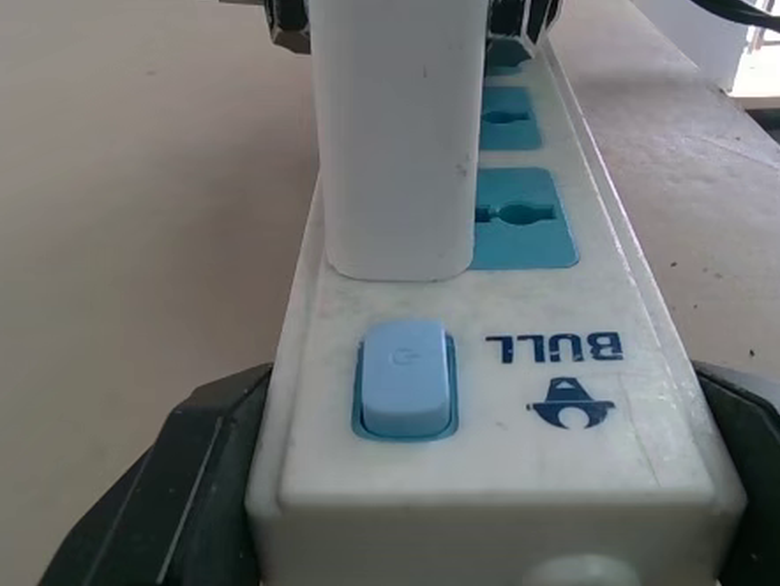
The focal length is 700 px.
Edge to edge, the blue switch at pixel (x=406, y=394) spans 0.012 meters.
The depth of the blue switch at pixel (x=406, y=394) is 0.084 meters.
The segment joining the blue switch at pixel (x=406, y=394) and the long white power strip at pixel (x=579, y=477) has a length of 0.022 meters.
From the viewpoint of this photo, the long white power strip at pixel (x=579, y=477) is 0.079 meters away.
